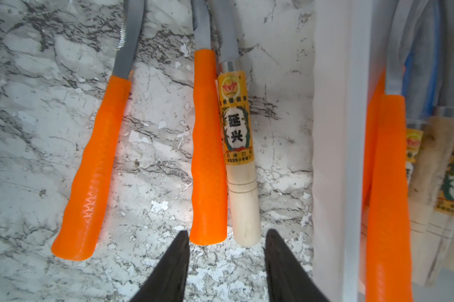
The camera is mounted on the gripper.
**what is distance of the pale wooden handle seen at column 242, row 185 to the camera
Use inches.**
5.5 in

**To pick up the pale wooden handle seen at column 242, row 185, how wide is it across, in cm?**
2.3 cm

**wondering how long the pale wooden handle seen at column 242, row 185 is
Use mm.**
67 mm

